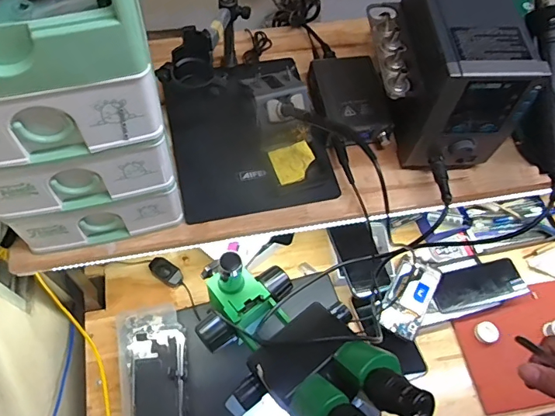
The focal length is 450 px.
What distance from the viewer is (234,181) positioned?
0.580 m

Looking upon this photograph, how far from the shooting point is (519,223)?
0.884 m

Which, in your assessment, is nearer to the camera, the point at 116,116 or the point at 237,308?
the point at 116,116

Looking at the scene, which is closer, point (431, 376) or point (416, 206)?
point (416, 206)

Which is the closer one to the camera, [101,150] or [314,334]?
[101,150]

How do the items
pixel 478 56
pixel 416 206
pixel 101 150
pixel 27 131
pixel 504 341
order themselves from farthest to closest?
pixel 504 341, pixel 416 206, pixel 478 56, pixel 101 150, pixel 27 131

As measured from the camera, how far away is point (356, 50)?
0.702 meters

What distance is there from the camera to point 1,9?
1.044 ft

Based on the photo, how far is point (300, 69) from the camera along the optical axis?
68.0cm

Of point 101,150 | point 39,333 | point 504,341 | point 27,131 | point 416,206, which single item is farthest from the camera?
point 504,341

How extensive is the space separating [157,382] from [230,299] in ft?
0.652

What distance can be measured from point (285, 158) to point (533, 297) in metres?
0.537

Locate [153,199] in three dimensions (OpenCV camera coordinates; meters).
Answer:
(-0.135, -0.009, 0.485)

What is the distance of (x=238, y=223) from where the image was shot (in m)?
0.551

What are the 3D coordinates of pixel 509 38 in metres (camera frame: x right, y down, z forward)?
(0.245, -0.180, 0.497)

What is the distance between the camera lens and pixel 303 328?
529mm

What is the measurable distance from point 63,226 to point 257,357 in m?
0.263

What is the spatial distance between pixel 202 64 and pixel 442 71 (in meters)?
0.261

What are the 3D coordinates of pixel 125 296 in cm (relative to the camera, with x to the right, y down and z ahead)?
(-27.2, 15.9, 79.3)

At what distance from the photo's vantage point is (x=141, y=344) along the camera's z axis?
2.342ft

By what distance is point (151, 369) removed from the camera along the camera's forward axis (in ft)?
2.263

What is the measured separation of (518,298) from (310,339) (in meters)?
0.475

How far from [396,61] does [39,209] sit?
42.7cm
